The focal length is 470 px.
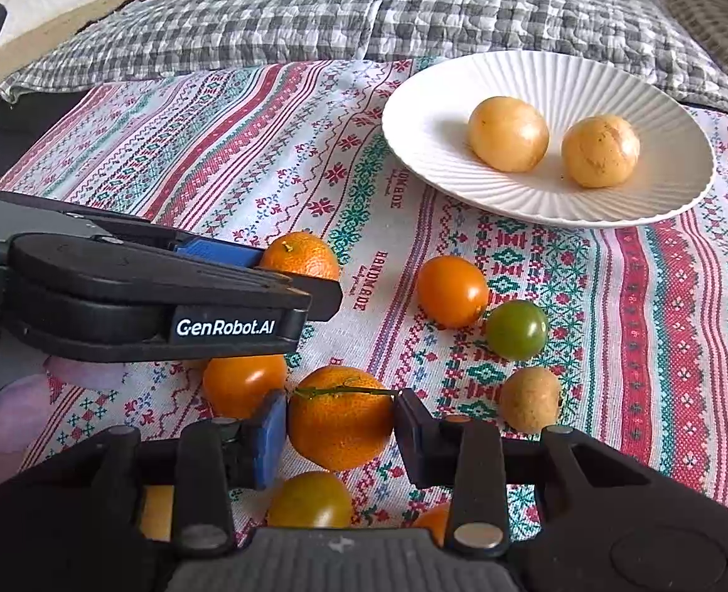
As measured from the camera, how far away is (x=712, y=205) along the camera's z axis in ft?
0.780

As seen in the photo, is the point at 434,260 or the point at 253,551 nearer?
the point at 253,551

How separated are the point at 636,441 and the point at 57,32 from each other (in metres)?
1.156

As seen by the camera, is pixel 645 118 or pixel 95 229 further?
pixel 645 118

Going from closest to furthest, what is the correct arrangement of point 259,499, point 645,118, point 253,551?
point 253,551
point 259,499
point 645,118

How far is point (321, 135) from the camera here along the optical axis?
323mm

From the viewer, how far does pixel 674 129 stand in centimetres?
24.3

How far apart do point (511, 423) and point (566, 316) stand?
6.9 centimetres

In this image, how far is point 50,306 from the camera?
79 mm

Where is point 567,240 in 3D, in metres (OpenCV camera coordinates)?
(0.104, -0.028, 0.221)

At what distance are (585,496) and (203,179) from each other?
1.006 ft

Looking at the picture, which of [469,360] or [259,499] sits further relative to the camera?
[469,360]

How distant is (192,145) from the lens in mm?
349

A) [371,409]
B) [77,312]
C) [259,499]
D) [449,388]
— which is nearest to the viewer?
[77,312]

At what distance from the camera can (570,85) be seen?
0.301 m

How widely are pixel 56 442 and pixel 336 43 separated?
40.6 centimetres

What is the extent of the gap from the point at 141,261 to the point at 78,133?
46.8 centimetres

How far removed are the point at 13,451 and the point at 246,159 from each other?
0.260 meters

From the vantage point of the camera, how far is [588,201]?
227 mm

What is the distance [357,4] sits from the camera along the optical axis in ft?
1.302

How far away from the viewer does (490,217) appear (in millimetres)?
238

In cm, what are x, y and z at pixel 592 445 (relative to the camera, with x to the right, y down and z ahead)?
(4.6, 3.0, 8.2)

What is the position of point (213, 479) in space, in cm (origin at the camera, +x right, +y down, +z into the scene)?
(-2.5, 3.1, 7.1)
